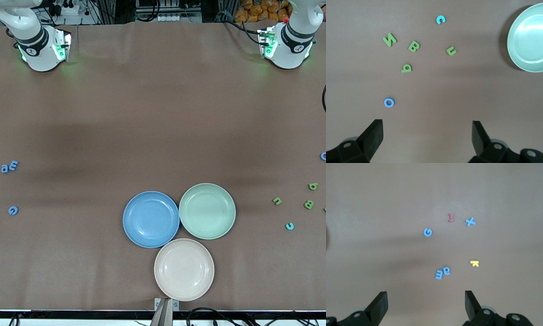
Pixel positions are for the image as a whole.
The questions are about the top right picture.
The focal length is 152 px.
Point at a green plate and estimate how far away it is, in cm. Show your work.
Location: (536, 37)
Edges: (534, 5), (534, 72)
Size in the image = 72 - 5 = 67 px
True size ≈ 19.3 cm
Distance from the camera = focal length · true size / size in the image = 152 · 19.3 / 67 = 43.8 cm
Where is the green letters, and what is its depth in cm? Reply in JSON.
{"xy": [414, 46], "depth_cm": 46.0}
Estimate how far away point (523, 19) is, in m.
0.44
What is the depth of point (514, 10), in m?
0.44
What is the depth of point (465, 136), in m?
0.55
